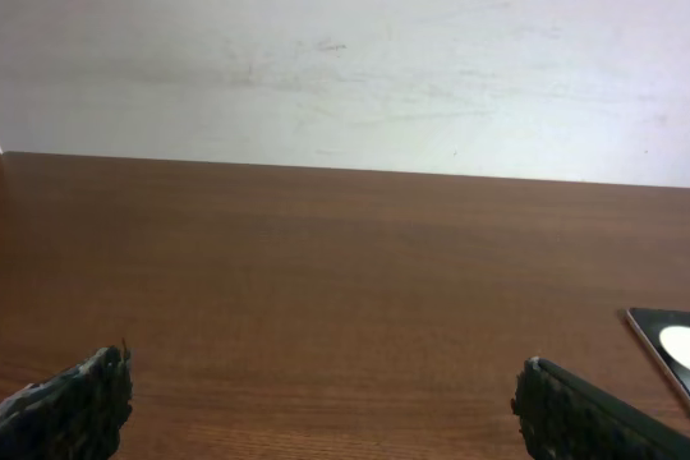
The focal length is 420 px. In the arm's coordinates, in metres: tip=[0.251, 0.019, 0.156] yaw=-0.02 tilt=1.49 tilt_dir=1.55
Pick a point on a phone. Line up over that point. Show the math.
Phone: at (686, 339)
Spot straight below the gripper: below the image
Error right in the image ~ 0.292 m
Error up in the image ~ 0.179 m
Image right, in the arm's axes = (cos(yaw), sin(yaw)) = (cos(-0.02), sin(-0.02)) = (1.000, -0.020)
Image up, in the arm's axes = (-sin(yaw), cos(yaw)) = (0.020, 1.000)
Move = error right * image right + error up * image up = 0.292 * (1.000, -0.020) + 0.179 * (0.020, 1.000) = (0.296, 0.173) m
Goal = tip + move = (0.251, 0.019) + (0.296, 0.173) = (0.547, 0.192) m
Length of the move = sqrt(0.296**2 + 0.173**2) = 0.343 m
Lined up to begin with (within 0.02 m)? 0.343 >= 0.02, so no
